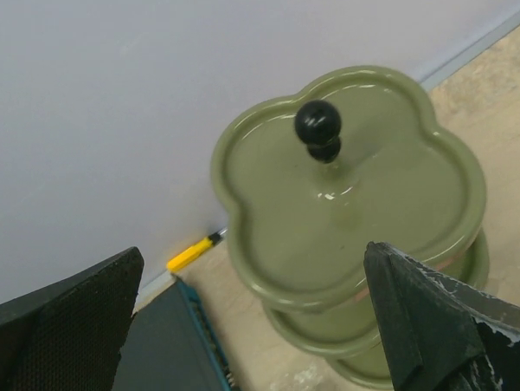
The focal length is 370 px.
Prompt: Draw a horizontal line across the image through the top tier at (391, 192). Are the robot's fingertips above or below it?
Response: The robot's fingertips appear below the top tier at (391, 192) in the image.

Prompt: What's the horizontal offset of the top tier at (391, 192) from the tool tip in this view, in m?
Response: 0.086 metres to the right to line up with the top tier at (391, 192).

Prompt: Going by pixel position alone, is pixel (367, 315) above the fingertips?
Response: No.

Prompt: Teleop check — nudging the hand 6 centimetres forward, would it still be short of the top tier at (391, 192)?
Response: yes

